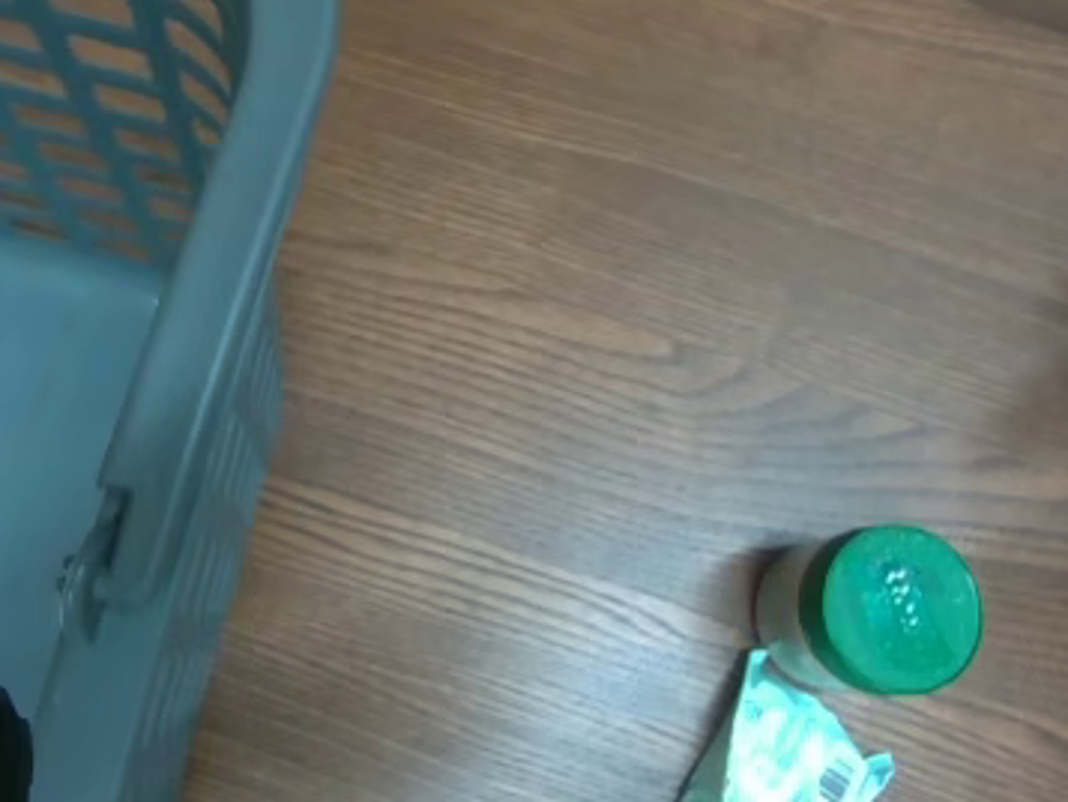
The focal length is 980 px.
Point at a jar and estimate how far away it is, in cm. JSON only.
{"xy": [872, 594], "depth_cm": 37.3}
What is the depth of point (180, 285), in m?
0.175
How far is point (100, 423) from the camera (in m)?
0.413
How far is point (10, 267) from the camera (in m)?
0.423
